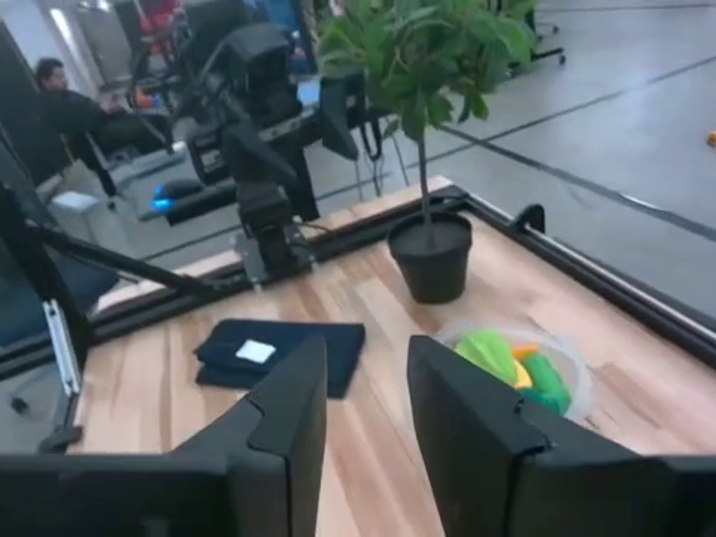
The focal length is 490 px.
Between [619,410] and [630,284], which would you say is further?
[630,284]

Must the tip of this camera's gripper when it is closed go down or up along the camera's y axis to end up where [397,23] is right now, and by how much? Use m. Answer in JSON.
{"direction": "up", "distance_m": 0.271}

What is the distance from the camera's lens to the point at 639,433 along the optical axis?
484 mm

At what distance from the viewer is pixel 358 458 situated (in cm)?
51.7

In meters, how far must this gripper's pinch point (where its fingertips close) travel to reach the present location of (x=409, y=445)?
0.447

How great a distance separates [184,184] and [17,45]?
3646 mm

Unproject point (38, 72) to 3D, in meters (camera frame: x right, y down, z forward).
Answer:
(-2.615, -1.603, 3.761)

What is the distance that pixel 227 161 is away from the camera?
17.40 inches

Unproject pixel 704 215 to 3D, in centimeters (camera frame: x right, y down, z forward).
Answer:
(164.8, -25.2, 242.1)

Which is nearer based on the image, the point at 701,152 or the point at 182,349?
the point at 182,349

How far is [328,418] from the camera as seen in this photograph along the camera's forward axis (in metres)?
0.572

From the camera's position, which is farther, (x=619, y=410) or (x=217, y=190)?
(x=217, y=190)

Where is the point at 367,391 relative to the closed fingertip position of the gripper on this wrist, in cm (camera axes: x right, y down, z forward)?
(0.8, 13.1, 48.7)

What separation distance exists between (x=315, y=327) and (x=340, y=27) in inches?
15.42

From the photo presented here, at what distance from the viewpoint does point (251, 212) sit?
0.786 metres

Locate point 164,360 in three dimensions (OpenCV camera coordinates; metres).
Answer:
(-0.299, 0.142, 0.728)

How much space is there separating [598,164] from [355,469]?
310.1 cm

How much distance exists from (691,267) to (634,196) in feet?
2.253

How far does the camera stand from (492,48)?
509 mm

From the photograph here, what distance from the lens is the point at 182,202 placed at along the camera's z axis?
1.129m

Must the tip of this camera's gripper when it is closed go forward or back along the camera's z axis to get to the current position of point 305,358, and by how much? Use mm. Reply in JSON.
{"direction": "back", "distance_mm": 18}

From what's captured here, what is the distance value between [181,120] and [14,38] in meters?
4.530

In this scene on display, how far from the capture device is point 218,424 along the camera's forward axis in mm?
65

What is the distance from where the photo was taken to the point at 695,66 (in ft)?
13.842

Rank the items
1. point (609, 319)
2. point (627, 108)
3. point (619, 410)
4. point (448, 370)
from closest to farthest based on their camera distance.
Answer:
point (448, 370)
point (619, 410)
point (609, 319)
point (627, 108)

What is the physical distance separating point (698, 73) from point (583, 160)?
1.765 metres

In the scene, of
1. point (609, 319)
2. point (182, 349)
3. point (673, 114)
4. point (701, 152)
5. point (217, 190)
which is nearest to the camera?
point (609, 319)
